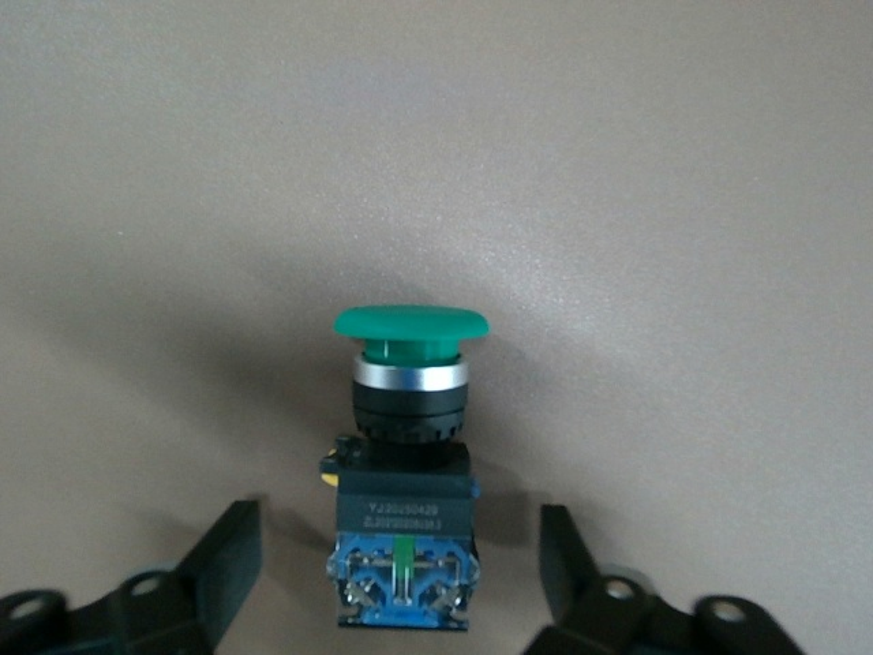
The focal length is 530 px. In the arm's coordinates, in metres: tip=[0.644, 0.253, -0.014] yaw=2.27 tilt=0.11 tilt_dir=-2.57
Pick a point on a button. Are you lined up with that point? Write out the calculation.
Button: pixel (405, 464)
Going straight down, the gripper lands at: (405, 521)
Gap right in the image ≈ 0.002 m
Gap up in the image ≈ 0.027 m
Image right, in the arm's axes = (cos(yaw), sin(yaw)) = (cos(2.27), sin(2.27)) = (-0.644, 0.765)
Image up, in the arm's axes = (-sin(yaw), cos(yaw)) = (-0.765, -0.644)
Move = gap right × image right + gap up × image up = 0.002 × (-0.644, 0.765) + 0.027 × (-0.765, -0.644) = (-0.022, -0.016) m
New position = tip + move = (0.644, 0.253) + (-0.022, -0.016) = (0.622, 0.237) m
Length of the move = √((-0.022)² + (-0.016)²) = 0.027 m
Lined up (within 0.02 m)? 0.027 ≥ 0.02, so no
